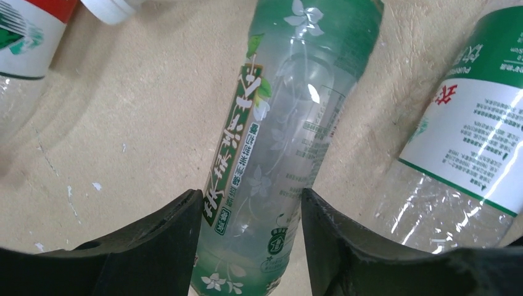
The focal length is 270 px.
Sideways move to line up with the green flowered label at <284, 141>, please. [millimeters] Just the number. Count right as positive. -> 16
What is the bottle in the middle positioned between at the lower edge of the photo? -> It is between the two dark gripper fingers.
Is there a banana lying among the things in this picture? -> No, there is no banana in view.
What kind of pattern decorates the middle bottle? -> White flowers on green
